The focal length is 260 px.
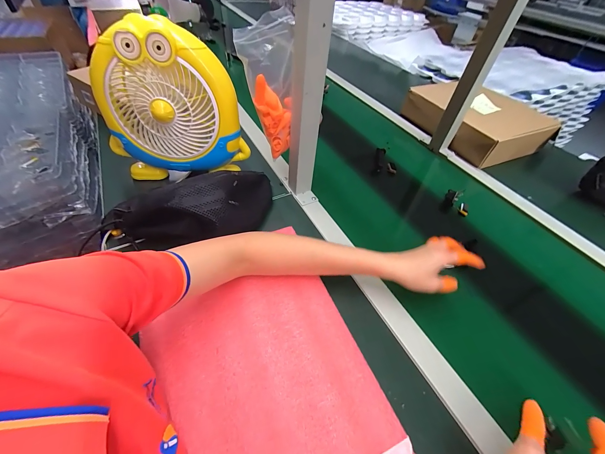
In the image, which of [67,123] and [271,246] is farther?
[67,123]

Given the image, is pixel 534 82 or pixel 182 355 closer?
pixel 182 355

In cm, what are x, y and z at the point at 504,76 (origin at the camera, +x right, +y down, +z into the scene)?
(76.2, -56.6, 98.6)

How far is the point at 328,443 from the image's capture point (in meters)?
0.28

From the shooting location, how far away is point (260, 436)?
0.944 ft

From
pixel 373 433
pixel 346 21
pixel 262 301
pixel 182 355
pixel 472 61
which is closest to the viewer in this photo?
pixel 373 433

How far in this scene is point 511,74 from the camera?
1.01 meters

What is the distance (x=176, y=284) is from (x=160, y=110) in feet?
1.08

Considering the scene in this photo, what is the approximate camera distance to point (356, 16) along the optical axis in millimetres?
1445

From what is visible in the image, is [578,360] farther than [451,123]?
No

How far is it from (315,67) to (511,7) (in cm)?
42.9

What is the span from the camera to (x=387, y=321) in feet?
1.29

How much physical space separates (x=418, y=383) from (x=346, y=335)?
10.7 centimetres

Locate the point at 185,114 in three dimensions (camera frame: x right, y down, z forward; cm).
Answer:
(-20.7, -19.9, 46.3)

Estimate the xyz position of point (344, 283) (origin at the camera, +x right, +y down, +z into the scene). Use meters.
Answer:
(0.069, 0.092, 0.424)

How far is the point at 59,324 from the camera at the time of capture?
0.17 metres

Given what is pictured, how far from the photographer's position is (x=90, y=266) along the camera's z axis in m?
0.22

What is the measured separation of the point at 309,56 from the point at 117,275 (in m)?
0.35

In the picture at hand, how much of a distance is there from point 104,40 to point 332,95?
0.69 m

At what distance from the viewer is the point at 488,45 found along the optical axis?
537 mm

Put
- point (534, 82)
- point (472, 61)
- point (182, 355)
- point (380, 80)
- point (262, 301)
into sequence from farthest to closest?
point (380, 80) > point (534, 82) > point (472, 61) > point (262, 301) > point (182, 355)

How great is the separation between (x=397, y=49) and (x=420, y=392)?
1.84 m

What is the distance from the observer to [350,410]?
305mm
